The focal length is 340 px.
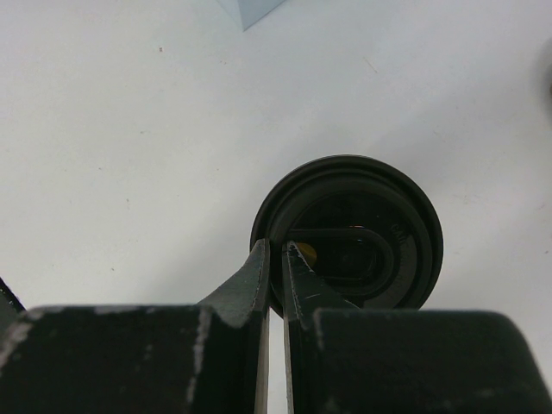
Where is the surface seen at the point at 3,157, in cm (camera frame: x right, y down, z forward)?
(-25.7, -4.9, 31.0)

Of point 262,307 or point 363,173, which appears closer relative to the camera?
point 262,307

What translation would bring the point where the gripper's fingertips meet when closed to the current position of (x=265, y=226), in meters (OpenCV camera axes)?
(-0.006, -0.009, 0.007)

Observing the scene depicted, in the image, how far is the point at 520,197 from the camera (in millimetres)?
313

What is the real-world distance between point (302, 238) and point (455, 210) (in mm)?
227

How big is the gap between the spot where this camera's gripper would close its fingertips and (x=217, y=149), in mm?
186

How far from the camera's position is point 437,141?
1.028 feet

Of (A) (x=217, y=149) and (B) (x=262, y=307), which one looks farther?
(A) (x=217, y=149)

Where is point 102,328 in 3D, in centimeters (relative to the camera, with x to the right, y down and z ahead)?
(-1.8, 1.2, 3.3)

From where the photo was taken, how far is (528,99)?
1.037 ft

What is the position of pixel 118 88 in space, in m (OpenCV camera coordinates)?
(-0.151, -0.114, 0.313)

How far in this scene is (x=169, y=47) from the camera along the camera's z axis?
1.032 feet

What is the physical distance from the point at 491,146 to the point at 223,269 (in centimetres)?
27.5

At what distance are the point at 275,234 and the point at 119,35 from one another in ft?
0.939

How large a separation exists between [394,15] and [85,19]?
0.293 m

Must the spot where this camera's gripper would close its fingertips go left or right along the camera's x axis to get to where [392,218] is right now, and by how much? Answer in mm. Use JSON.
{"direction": "right", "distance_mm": 49}

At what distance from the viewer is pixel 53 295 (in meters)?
0.305

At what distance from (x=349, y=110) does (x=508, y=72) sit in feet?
0.515

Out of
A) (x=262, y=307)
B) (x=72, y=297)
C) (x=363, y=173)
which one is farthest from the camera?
(x=72, y=297)

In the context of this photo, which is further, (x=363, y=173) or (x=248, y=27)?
(x=248, y=27)

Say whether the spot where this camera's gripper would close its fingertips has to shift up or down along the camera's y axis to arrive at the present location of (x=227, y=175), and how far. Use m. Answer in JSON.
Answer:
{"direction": "up", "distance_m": 0.048}

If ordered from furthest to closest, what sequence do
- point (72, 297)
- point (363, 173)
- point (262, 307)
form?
1. point (72, 297)
2. point (363, 173)
3. point (262, 307)

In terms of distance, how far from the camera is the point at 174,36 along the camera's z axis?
1.033 feet

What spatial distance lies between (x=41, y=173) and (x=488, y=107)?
423 millimetres

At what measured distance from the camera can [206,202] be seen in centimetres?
30.9

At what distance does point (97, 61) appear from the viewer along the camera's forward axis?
1.030 feet

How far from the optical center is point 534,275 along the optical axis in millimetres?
311
